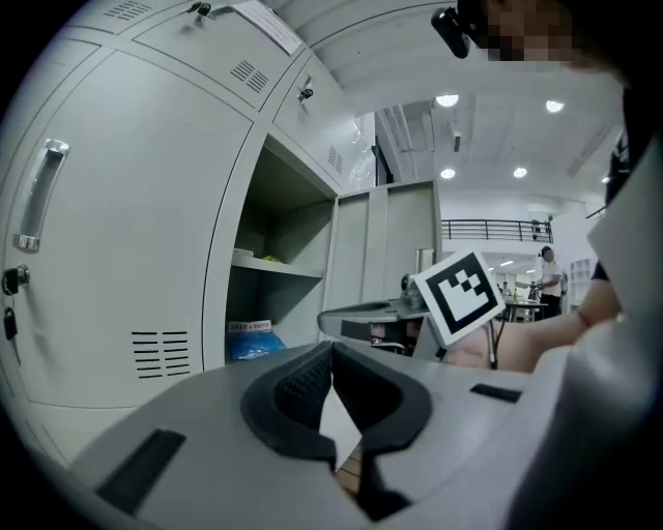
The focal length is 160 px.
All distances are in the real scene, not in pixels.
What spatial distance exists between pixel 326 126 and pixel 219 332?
1.739 ft

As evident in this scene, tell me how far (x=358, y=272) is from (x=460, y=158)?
6.361 metres

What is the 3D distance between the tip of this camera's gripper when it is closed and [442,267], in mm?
98

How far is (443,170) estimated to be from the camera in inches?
172.34

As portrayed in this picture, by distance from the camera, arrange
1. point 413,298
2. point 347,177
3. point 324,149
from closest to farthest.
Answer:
point 413,298
point 324,149
point 347,177

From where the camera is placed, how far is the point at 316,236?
49.5 centimetres

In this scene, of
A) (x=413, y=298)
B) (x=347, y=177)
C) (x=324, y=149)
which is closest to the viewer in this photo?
(x=413, y=298)

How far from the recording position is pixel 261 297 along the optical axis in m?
0.636

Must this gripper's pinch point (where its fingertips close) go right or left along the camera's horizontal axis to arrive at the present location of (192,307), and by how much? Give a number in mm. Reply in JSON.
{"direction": "left", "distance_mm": 175}

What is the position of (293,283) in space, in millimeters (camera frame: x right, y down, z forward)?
(-130, 62, 531)

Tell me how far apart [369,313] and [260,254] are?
2.056ft

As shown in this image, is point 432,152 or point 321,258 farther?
point 432,152

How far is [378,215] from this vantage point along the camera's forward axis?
0.338m

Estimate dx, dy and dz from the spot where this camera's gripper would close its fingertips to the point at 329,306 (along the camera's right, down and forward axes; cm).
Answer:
(-1.1, 5.4, 28.2)

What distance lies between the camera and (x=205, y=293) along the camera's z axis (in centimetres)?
16.3

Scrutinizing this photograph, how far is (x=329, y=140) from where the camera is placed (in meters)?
0.366

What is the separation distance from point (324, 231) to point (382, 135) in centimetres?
445.8

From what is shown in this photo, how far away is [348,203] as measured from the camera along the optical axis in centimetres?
40.1

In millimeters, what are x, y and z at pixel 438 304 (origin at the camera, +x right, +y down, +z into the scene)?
(86, 32, 109)

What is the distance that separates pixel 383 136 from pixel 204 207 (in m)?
4.745

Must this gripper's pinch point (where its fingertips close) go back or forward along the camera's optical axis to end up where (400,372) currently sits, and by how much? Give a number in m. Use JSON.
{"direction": "back", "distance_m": 0.050}

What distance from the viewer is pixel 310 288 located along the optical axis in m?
0.483

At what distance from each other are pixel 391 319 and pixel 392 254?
207mm

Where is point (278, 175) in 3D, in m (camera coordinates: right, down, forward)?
(-0.128, -0.218, 0.337)

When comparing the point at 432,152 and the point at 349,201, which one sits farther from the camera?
the point at 432,152

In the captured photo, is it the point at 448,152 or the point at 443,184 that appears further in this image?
the point at 443,184

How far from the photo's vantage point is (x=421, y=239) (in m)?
0.285
